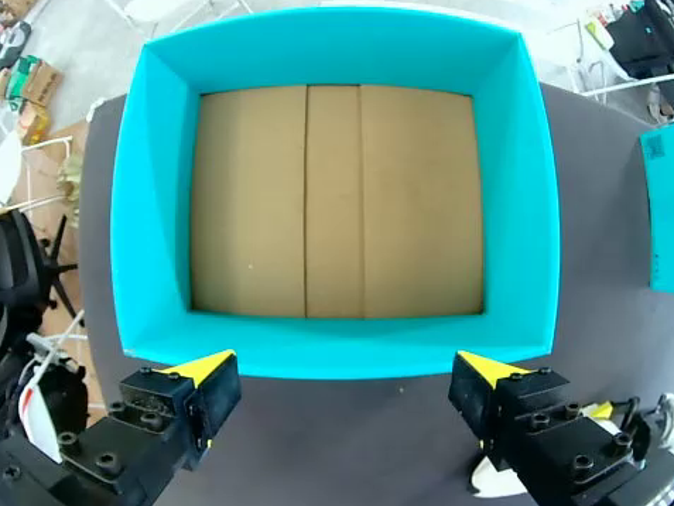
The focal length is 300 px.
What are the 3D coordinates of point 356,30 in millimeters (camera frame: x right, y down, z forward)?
(17, -206, 222)

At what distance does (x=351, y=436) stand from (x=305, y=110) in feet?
1.374

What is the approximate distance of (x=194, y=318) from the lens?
0.313 metres

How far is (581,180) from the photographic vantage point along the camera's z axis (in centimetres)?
32.6

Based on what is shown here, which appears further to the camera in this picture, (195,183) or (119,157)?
(195,183)

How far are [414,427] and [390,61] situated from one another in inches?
17.77

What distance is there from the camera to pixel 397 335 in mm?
274

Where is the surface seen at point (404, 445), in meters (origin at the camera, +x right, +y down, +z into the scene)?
(0.091, 0.270, 0.347)

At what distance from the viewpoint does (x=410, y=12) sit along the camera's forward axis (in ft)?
0.622

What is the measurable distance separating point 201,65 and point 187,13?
1.409m

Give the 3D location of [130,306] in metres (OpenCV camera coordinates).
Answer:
(-0.185, 0.049, 0.220)

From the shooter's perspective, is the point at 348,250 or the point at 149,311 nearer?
the point at 149,311

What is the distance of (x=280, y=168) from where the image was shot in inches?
13.04

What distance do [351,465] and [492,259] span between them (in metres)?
0.340

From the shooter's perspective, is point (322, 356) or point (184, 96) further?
point (184, 96)

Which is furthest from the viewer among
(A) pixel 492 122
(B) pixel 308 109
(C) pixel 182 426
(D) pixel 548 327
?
(B) pixel 308 109

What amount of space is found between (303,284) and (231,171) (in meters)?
0.159

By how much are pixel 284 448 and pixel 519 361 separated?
347mm

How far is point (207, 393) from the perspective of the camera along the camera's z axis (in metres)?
0.085

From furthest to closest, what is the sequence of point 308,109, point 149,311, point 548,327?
point 308,109
point 149,311
point 548,327

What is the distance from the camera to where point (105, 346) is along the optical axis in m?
0.353

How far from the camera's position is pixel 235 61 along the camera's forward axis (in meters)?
0.265

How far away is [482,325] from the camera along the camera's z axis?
0.286m
